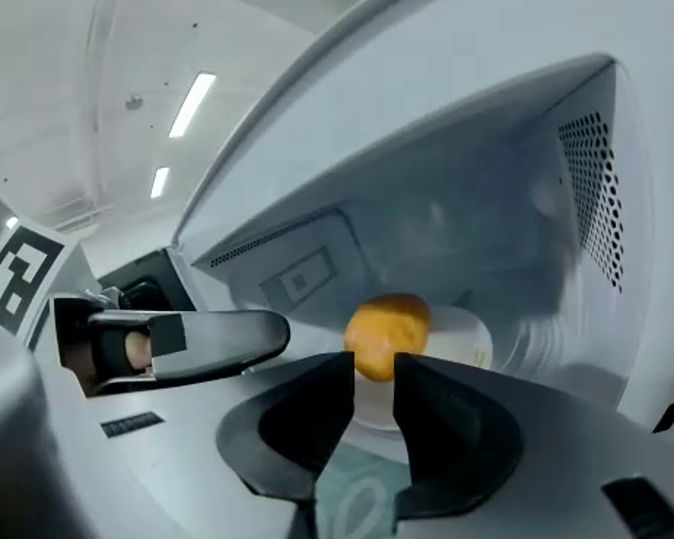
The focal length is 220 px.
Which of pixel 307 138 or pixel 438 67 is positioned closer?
pixel 438 67

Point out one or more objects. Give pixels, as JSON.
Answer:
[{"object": "open white microwave", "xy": [601, 206]}, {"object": "round orange food", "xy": [387, 327]}, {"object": "white plate", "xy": [467, 343]}]

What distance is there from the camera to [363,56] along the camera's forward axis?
0.129ft

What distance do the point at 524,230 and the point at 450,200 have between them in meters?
0.11

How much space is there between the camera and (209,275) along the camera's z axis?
0.723ft

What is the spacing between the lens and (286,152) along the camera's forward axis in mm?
69

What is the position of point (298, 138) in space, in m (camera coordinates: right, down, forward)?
(-0.013, -0.041, 0.063)

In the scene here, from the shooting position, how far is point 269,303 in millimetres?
293

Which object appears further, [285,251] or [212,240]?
[285,251]

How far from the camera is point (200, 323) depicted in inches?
4.37

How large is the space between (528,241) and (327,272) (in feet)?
1.00

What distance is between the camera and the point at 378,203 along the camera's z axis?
1.106 feet

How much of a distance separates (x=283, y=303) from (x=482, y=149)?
326 mm

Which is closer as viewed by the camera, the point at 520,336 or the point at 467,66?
the point at 467,66

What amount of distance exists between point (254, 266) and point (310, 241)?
100 millimetres

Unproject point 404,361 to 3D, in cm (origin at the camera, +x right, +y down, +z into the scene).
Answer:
(2.9, 4.2, 9.4)

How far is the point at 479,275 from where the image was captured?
0.905 feet

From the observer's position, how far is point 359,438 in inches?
6.94
